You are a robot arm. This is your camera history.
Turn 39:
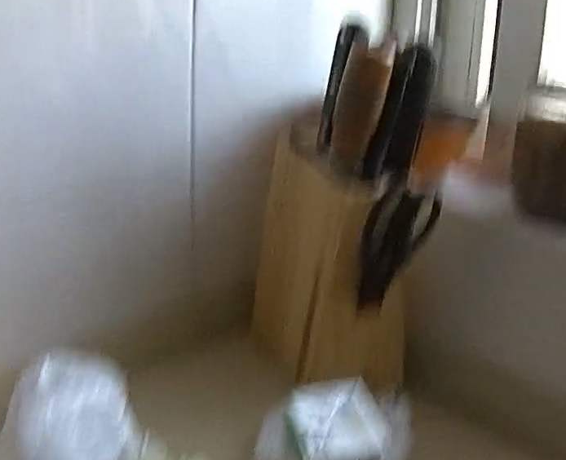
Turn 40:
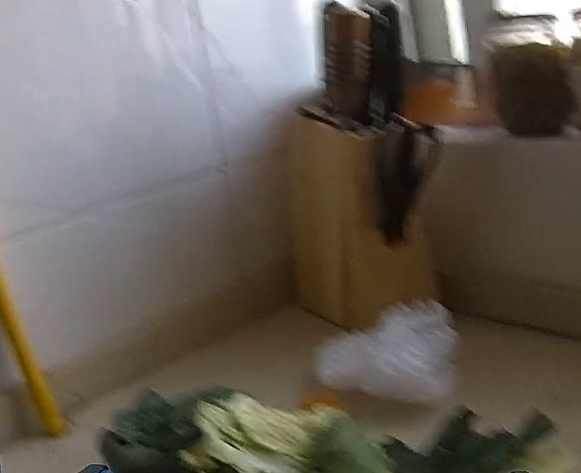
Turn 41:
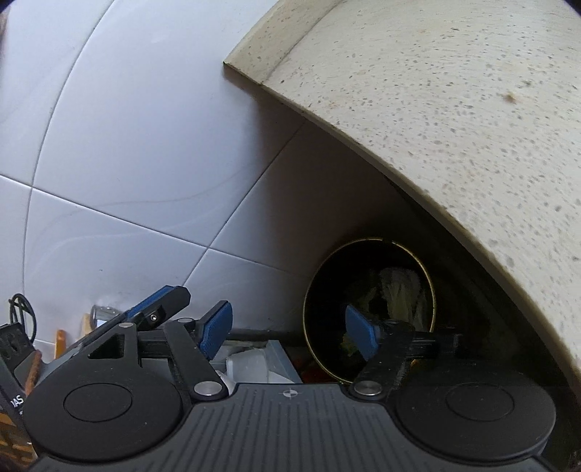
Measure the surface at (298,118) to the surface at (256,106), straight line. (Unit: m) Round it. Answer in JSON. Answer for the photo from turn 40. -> {"result_m": 0.12}
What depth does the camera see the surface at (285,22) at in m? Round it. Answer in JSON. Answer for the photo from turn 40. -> {"result_m": 0.68}
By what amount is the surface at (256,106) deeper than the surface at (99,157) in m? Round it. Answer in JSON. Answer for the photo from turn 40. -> {"result_m": 0.11}
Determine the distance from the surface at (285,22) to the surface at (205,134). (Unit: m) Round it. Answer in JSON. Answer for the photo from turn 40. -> {"result_m": 0.17}
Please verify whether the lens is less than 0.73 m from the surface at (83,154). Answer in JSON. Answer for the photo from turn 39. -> {"result": true}
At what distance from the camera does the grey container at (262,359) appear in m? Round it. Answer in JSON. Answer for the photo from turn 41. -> {"result_m": 0.52}
